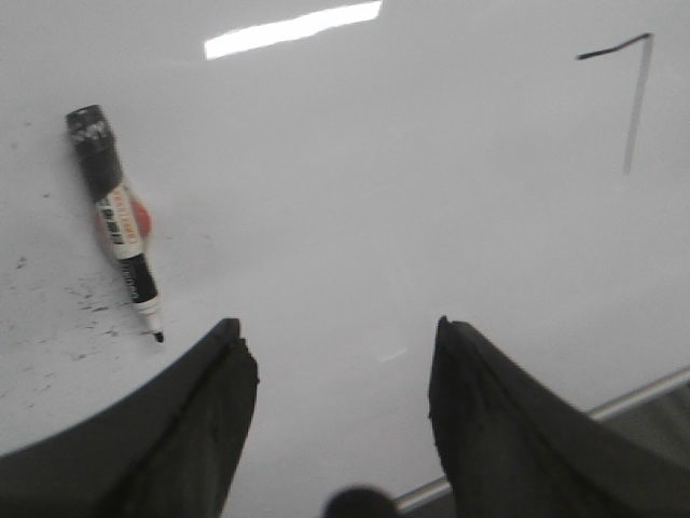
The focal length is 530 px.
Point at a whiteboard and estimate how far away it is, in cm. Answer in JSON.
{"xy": [350, 183], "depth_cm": 34.4}
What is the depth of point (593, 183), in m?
0.399
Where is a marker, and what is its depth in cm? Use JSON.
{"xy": [92, 135], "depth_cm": 26.7}
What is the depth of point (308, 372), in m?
0.375
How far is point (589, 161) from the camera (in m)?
0.392
